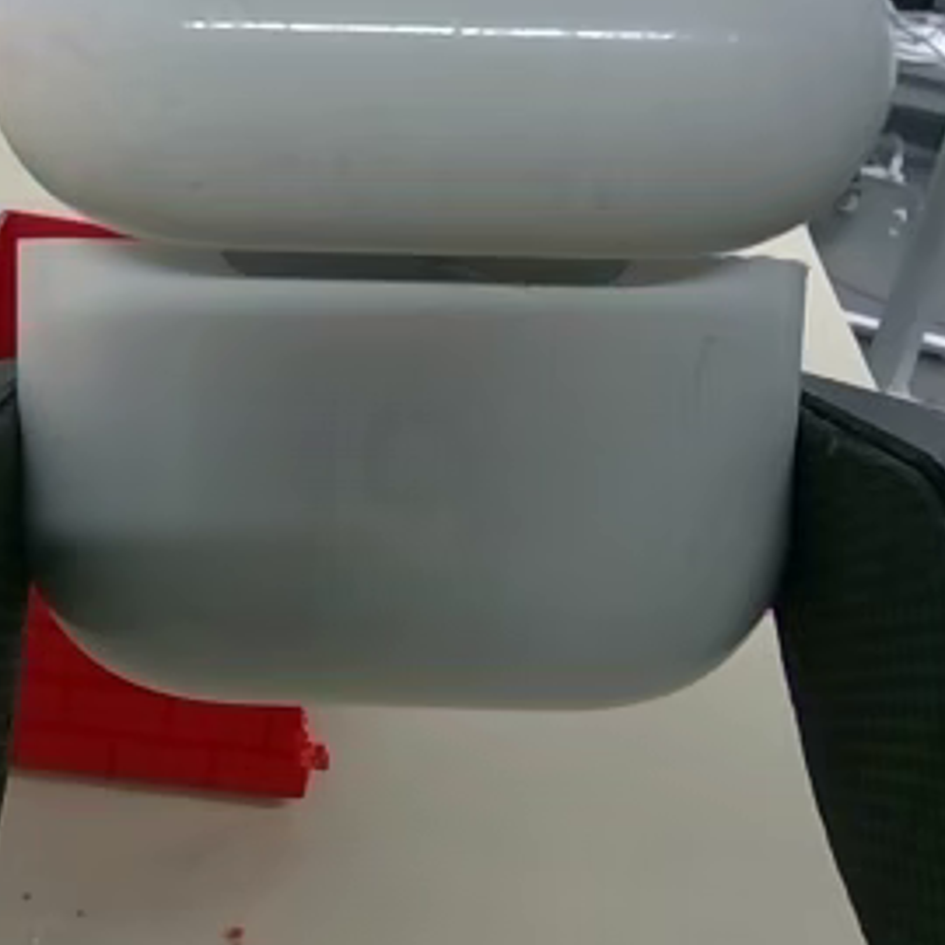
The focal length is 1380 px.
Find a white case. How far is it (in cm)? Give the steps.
Position in the image: (414, 285)
Edges: (26, 469), (789, 489)
Size in the image = √((789 - 26)² + (489 - 469)²) = 763 px
Actual size ≈ 4.9 cm
Depth = focal length × actual size / size in the image = 1380 × 4.9 / 763 = 8.9 cm
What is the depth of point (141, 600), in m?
0.087
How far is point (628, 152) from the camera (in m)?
0.078
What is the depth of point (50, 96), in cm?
7.9
